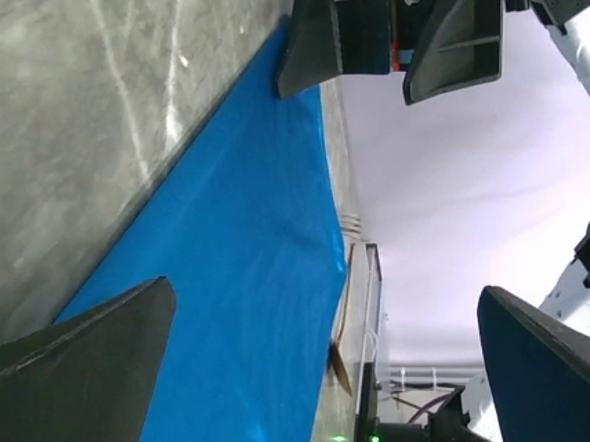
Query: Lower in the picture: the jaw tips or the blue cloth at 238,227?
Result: the jaw tips
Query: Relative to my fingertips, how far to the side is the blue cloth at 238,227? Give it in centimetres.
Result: 4.5 centimetres to the left
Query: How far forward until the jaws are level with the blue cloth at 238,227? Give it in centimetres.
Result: roughly 8.4 centimetres
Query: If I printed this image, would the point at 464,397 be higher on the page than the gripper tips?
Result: no
